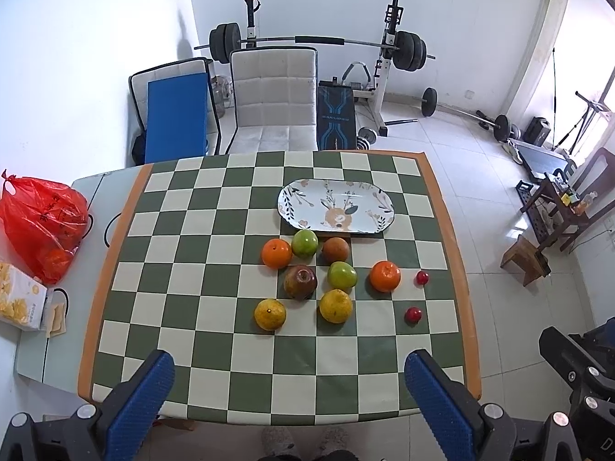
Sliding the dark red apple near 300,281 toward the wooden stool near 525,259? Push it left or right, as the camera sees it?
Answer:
right
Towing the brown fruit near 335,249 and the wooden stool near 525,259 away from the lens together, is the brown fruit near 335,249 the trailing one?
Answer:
yes
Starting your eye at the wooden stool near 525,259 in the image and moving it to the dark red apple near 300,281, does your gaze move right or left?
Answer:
left
